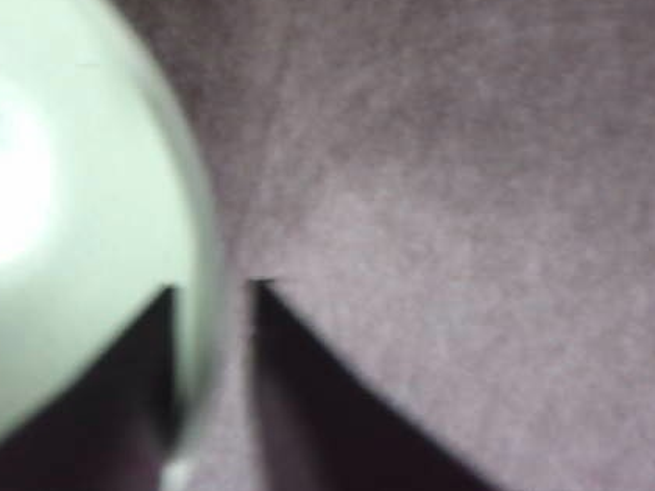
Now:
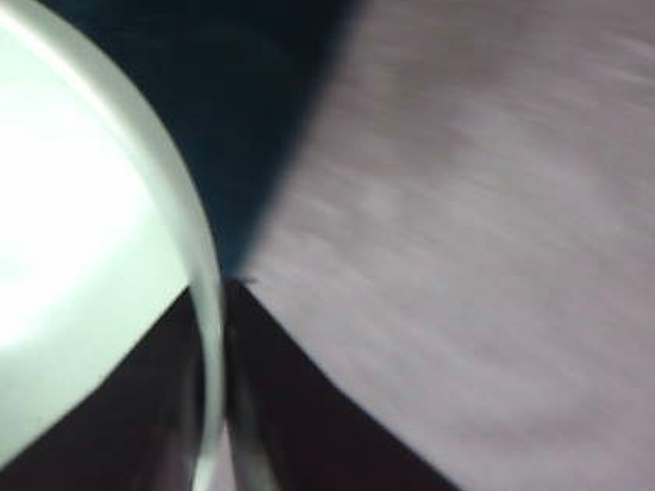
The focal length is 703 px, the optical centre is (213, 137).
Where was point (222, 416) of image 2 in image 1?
on the gripper
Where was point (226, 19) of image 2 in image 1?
out of view
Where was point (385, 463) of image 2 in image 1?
on the gripper
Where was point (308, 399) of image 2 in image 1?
on the gripper
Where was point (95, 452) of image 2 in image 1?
on the gripper
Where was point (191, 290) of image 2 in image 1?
on the gripper
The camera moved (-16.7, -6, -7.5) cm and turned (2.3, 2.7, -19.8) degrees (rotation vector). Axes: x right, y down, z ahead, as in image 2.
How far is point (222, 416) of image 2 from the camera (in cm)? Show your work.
Match in image 1: it moves with the camera, so can't triangulate
Depth by eye ≈ 11.0 cm
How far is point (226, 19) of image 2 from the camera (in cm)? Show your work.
Match in image 1: out of view, so can't triangulate
Depth by eye ≈ 24.2 cm
